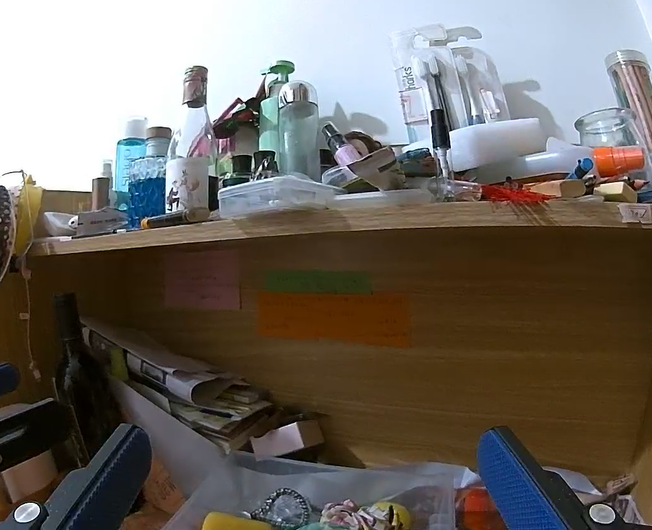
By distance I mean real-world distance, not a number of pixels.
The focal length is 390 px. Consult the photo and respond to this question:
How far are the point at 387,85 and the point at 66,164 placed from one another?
2.304 feet

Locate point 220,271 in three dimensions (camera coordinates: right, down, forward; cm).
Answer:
(-15.1, 0.7, 54.8)

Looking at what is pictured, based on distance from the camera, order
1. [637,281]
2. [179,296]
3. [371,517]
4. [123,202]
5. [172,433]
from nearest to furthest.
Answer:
1. [371,517]
2. [637,281]
3. [172,433]
4. [123,202]
5. [179,296]

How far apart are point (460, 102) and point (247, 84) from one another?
31.9 centimetres

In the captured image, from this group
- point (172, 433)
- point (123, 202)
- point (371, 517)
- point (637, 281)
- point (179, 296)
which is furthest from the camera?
point (179, 296)

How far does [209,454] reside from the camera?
417 mm

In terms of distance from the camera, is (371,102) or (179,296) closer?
(371,102)

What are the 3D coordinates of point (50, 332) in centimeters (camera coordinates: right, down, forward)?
(-39.0, 8.1, 44.8)

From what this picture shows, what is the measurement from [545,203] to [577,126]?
0.167 m

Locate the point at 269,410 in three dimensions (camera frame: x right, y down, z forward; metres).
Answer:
(-0.077, 0.197, 0.503)

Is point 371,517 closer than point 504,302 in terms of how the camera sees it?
Yes

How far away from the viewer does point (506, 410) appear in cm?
40.7

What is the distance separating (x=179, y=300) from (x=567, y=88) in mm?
626

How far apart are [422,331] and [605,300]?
226mm

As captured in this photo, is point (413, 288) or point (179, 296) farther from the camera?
point (179, 296)

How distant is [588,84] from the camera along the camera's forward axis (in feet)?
1.199

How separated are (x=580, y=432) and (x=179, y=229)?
0.488 m

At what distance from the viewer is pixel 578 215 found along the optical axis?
0.192 m

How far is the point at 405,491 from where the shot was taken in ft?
1.278

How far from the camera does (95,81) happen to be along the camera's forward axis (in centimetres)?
68.2

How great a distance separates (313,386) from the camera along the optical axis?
1.648 feet

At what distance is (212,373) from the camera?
1.636 feet

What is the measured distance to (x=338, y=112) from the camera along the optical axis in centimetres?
48.8
